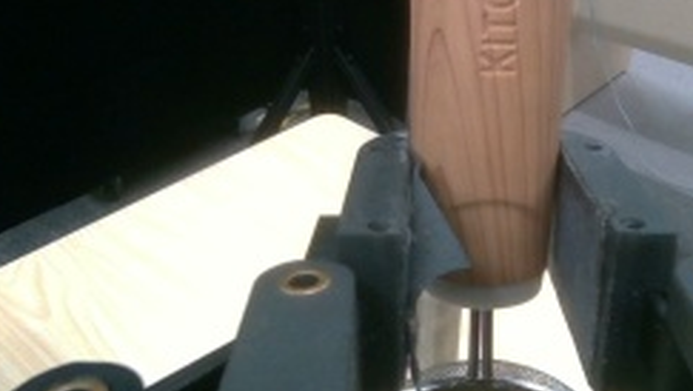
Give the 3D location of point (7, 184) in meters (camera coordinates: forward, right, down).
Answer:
(1.168, -0.589, -0.024)

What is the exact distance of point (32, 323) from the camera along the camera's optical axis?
50.2 centimetres

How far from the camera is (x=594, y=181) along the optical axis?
0.273ft

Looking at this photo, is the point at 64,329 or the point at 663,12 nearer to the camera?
the point at 64,329

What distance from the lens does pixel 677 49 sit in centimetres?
150.8

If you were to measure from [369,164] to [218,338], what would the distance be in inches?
16.16

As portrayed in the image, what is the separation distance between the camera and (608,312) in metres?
0.08

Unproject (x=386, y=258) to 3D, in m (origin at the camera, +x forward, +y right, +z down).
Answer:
(0.076, 0.005, 0.007)

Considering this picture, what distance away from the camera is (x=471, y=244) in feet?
0.32

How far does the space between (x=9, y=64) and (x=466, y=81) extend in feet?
3.80

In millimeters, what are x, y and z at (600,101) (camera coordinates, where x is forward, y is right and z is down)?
(2049, 883, -325)

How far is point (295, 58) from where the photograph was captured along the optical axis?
1583mm

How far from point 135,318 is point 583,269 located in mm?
465

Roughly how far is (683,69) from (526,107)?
249.1 cm

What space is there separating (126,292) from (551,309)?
1.097 feet

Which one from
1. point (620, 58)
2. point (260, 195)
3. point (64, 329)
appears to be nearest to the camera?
point (64, 329)

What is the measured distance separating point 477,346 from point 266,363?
4.7 centimetres

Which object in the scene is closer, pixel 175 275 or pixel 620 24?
pixel 175 275

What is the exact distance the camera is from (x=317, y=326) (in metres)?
0.07

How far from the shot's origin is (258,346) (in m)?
0.06

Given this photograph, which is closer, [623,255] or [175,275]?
[623,255]

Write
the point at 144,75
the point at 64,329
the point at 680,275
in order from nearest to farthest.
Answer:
the point at 680,275, the point at 64,329, the point at 144,75

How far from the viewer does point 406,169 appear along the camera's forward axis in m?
0.09
